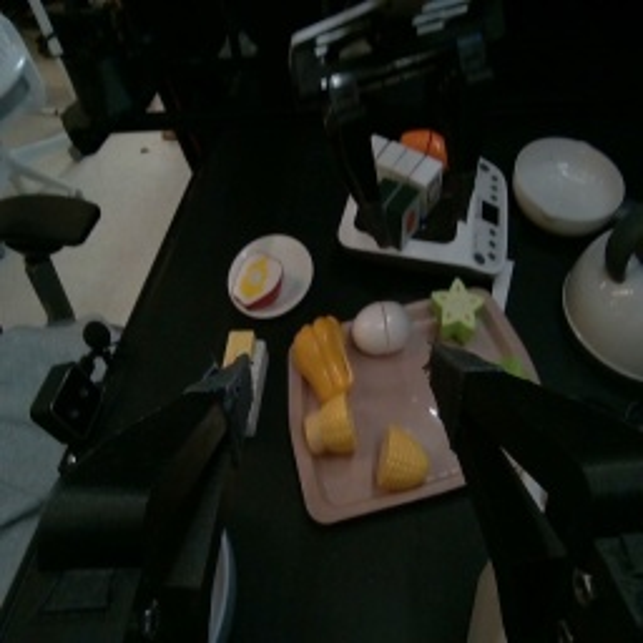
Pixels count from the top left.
camera depth of the point at 410,167	461 millimeters.
direct distance the point at 506,167–the point at 197,606	593 millimeters.
camera range to the point at 415,480	325 millimeters.
the point at 197,606 z distance from camera	99 millimeters.
